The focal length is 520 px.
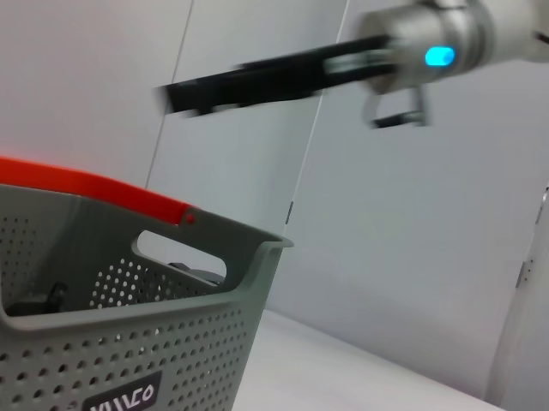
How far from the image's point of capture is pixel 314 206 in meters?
0.94

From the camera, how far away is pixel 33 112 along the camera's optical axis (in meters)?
0.48

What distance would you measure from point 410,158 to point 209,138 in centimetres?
36.3

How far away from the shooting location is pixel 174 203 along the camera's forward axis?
507mm

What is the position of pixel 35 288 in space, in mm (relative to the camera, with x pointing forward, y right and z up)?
(506, -224, -76)

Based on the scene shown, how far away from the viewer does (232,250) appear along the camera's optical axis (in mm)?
462

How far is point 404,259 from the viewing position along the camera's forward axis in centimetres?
87.9

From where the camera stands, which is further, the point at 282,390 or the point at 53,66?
the point at 282,390

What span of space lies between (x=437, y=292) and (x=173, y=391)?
2.066ft

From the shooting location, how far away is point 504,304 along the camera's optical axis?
818mm

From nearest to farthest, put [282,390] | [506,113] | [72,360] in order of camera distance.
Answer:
[72,360]
[282,390]
[506,113]

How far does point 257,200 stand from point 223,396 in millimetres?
490

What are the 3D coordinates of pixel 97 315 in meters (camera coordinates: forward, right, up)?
(0.243, -0.079, -0.049)

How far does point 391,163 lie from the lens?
0.89 meters

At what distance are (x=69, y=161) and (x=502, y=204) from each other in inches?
25.20

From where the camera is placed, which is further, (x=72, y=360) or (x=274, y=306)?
(x=274, y=306)

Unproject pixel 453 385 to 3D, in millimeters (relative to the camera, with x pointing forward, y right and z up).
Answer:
(843, 294, -284)

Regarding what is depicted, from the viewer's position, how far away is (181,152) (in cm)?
66.5

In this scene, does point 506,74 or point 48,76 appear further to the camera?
point 506,74

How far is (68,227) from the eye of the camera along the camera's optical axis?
520mm

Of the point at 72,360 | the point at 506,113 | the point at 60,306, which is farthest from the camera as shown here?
the point at 506,113

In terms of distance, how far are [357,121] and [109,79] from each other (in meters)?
0.49

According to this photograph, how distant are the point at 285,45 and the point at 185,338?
23.51 inches
